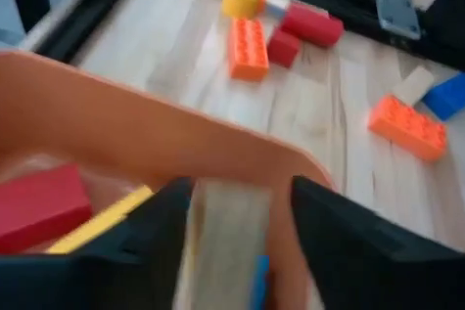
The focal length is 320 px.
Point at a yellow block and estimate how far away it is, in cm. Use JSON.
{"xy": [240, 1], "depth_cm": 32.5}
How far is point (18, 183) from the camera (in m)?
0.163
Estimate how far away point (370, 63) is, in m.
0.356
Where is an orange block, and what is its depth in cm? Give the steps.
Location: (400, 124)
Edges: (400, 146), (419, 113)
Apparent span = √((419 − 400)² + (146 − 113)²) = 38 px
Actual span ≈ 3.4 cm
Depth = focal length × actual span / apparent span = 320 × 3.4 / 38 = 28.6 cm
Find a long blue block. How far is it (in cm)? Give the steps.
Location: (451, 95)
Edges: (446, 81), (462, 108)
Apparent span = √((462 − 446)² + (108 − 81)²) = 31 px
Actual span ≈ 3.2 cm
Depth = focal length × actual span / apparent span = 320 × 3.2 / 31 = 33.0 cm
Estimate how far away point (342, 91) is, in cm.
31.8
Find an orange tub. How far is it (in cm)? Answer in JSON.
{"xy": [1, 105], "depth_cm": 16.9}
